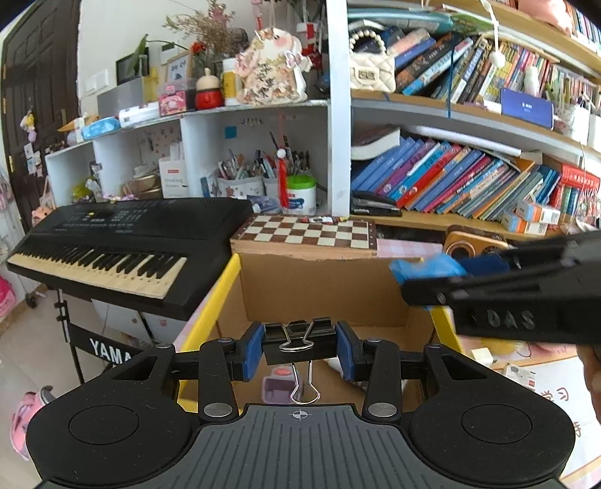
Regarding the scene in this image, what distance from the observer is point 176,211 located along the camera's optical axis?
0.646m

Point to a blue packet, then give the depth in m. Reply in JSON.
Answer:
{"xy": [425, 269], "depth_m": 0.168}

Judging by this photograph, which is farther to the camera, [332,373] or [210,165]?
[210,165]

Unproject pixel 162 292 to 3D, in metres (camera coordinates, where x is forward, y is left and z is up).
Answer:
(0.445, 0.242, -0.056)

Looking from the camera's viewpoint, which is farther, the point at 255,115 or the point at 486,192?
the point at 255,115

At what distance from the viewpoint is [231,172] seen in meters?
0.783

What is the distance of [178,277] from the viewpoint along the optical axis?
47.7 centimetres

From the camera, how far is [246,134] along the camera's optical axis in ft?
2.767

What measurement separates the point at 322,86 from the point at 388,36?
0.194m

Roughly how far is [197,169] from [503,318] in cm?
80.4

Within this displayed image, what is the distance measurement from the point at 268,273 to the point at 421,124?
1.982 ft

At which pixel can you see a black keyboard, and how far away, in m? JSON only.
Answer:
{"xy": [124, 245], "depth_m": 0.563}

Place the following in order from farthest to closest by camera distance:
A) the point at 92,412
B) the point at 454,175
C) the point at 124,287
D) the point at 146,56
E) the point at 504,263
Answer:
the point at 146,56 → the point at 454,175 → the point at 124,287 → the point at 504,263 → the point at 92,412

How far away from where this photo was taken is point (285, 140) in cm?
77.0

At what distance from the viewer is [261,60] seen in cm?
46.8

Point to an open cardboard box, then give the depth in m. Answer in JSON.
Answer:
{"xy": [319, 290], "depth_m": 0.360}

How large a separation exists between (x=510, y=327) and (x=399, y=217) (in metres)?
0.596

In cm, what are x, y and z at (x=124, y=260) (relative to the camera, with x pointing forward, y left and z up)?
(53.2, 39.0, -0.2)

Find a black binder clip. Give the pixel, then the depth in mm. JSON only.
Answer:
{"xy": [299, 340], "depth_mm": 130}

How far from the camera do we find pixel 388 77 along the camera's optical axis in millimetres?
468

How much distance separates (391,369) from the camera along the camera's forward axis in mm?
78

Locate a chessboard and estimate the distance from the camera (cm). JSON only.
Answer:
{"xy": [306, 233], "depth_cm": 54.8}

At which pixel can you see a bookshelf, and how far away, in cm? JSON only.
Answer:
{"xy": [470, 181], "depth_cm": 59.6}
